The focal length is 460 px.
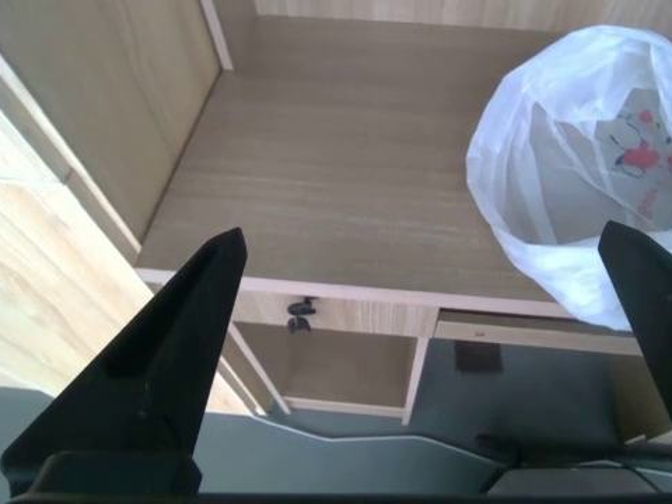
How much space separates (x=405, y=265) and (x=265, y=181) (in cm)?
18.9

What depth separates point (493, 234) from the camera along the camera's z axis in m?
0.47

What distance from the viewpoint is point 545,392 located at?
1066 mm

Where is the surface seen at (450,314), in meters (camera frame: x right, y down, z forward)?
(0.132, 0.073, 0.529)

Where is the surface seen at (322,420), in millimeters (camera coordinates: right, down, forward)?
(-32, 396, 1083)

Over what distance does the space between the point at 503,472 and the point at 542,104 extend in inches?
31.63

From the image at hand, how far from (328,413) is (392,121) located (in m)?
0.75

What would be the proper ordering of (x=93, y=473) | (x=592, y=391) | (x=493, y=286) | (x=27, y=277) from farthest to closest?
(x=592, y=391) → (x=27, y=277) → (x=493, y=286) → (x=93, y=473)

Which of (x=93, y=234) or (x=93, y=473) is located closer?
(x=93, y=473)

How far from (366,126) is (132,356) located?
0.52 metres

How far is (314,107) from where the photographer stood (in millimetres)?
600

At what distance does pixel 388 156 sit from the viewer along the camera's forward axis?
54.6cm

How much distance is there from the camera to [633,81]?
50.4cm

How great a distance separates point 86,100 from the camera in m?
0.40

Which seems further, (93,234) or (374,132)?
(374,132)

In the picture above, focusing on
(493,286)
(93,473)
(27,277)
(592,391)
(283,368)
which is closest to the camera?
(93,473)

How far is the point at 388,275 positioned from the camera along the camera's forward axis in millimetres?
453

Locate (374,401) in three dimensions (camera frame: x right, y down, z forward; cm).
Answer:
(8.0, 31.7, 97.5)

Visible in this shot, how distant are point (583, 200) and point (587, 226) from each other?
0.03 metres

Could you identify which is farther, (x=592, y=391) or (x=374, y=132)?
(x=592, y=391)

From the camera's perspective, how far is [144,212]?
496mm

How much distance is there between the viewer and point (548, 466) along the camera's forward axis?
0.97m
